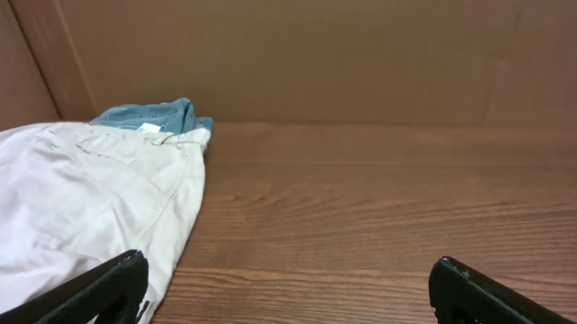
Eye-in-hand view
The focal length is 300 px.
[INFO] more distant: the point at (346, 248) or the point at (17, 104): point at (17, 104)
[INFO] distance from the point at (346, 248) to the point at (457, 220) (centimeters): 15.3
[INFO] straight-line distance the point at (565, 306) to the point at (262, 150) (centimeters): 42.5
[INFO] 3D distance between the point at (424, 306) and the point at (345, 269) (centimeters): 7.8
